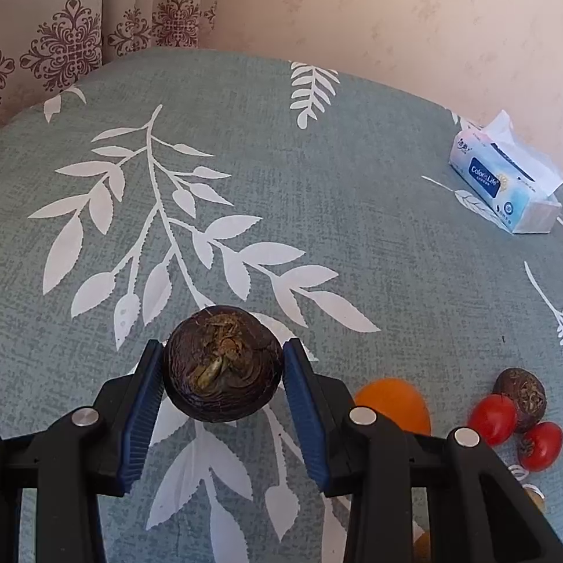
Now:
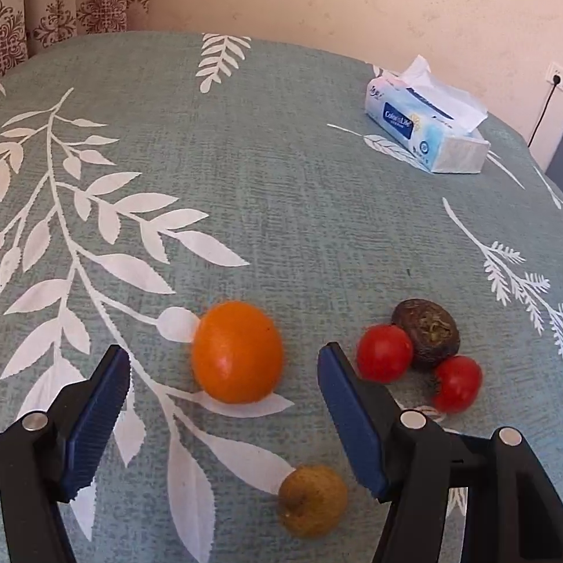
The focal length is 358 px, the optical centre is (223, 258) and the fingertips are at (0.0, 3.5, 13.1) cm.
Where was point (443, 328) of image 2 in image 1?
[538, 397]
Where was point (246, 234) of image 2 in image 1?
[374, 298]
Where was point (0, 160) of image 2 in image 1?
[98, 182]
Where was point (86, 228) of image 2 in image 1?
[211, 278]
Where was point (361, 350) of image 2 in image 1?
[475, 417]
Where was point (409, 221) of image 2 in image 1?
[500, 287]
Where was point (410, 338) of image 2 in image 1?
[515, 407]
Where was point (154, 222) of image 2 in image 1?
[285, 278]
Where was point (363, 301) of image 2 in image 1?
[471, 368]
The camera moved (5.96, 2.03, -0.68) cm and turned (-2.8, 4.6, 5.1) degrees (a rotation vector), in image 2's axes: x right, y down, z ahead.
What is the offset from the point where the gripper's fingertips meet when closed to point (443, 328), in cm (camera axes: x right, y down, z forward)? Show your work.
In image 1: (538, 397)
Lens distortion: too large to triangulate
Depth ≈ 15.0 cm
Right of the camera ≈ 10.9 cm
Down from the camera ≈ 3.5 cm
From the fingertips = (right, down, depth) − fingertips = (10.9, 3.5, 15.0) − (0.0, 3.5, 13.1) = (10.9, 0.0, 1.9) cm
Is that point where the fingertips would close? no
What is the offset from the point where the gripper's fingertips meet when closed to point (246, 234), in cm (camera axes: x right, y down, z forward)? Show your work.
In image 1: (374, 298)
Lens distortion: too large to triangulate
Depth ≈ 20.8 cm
Right of the camera = (x − centre x) × depth ÷ focal length = (246 − 223) × 20.8 ÷ 358 = 1.3 cm
Down from the camera = (y − centre y) × depth ÷ focal length = (234 − 258) × 20.8 ÷ 358 = -1.4 cm
From the fingertips = (right, down, depth) − fingertips = (1.3, -1.4, 20.8) − (0.0, 3.5, 13.1) = (1.3, -4.9, 7.7) cm
Is that point where the fingertips would close? no
